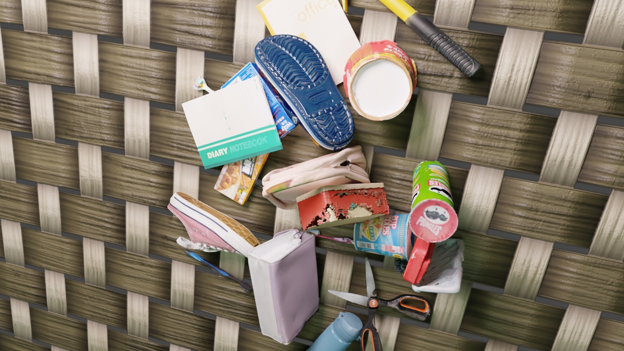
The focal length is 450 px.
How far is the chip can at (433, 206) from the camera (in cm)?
77.7
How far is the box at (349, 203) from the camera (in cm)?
81.3
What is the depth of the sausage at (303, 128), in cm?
89.8
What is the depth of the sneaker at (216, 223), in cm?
98.6
